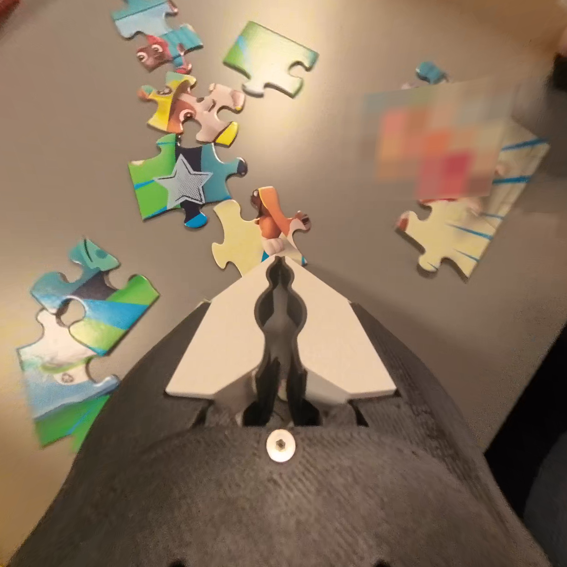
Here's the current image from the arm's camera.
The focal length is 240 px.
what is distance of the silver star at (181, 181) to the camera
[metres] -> 0.16 metres
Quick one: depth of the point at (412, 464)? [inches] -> 2 inches
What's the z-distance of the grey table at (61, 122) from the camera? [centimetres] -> 16 centimetres
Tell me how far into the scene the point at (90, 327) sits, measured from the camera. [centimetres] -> 14 centimetres
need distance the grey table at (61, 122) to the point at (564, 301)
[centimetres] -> 36 centimetres
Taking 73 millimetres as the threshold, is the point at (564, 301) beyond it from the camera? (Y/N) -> Y
